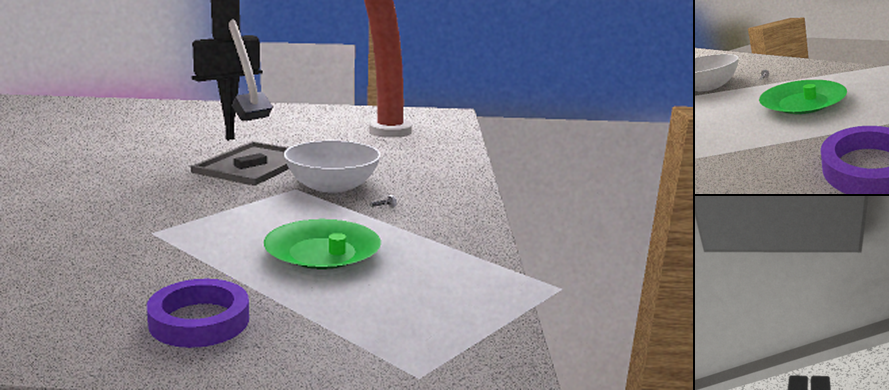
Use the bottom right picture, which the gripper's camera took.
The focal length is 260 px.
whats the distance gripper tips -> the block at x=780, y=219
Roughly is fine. Looks like 2 in.
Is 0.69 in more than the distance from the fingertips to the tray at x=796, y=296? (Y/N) N
